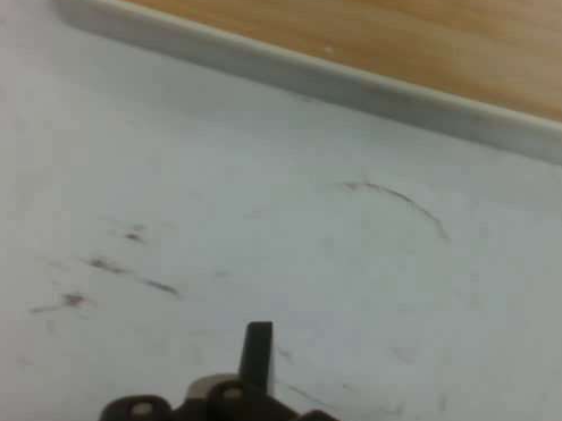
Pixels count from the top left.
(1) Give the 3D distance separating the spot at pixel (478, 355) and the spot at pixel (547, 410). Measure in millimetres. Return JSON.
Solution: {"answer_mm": 39}
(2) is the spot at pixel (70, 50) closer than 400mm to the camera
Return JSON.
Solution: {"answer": true}
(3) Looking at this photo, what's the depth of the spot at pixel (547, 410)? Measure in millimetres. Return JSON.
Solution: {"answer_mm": 307}
